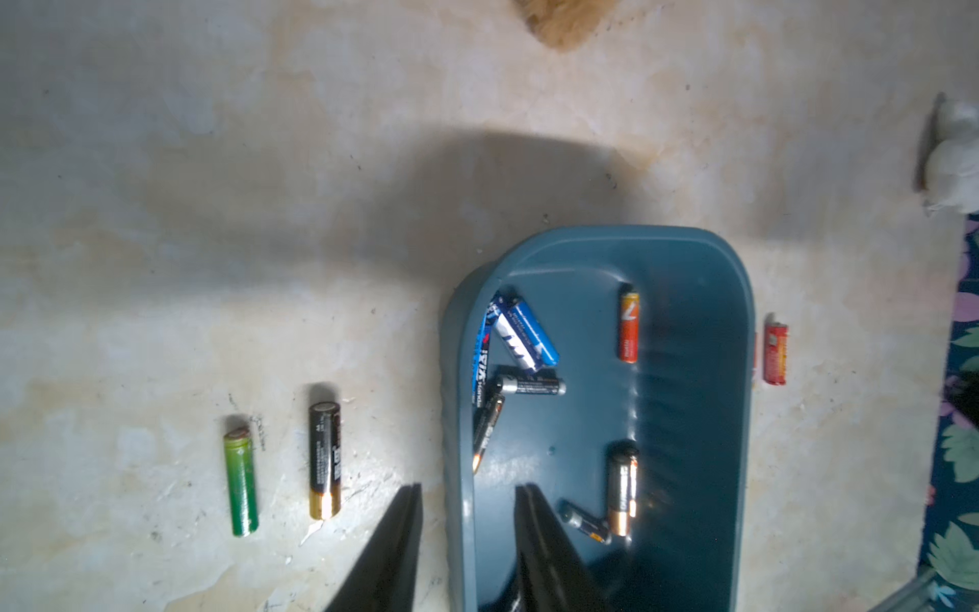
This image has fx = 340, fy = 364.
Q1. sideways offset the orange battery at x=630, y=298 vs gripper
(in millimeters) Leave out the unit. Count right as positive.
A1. 97

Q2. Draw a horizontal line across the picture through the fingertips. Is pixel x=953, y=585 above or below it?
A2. below

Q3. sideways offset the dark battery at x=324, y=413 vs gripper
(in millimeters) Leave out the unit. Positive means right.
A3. -69

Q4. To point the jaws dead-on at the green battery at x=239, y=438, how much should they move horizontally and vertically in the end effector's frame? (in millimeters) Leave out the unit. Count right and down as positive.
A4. [-102, 26]

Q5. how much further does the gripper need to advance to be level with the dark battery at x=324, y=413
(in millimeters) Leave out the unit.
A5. 56

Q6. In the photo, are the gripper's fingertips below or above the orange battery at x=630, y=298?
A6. below

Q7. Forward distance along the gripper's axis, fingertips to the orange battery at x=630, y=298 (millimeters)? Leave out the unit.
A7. 133

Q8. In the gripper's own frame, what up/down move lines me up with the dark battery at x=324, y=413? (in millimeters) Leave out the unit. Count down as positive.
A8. 22

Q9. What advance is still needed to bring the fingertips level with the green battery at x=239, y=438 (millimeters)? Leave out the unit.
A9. 45

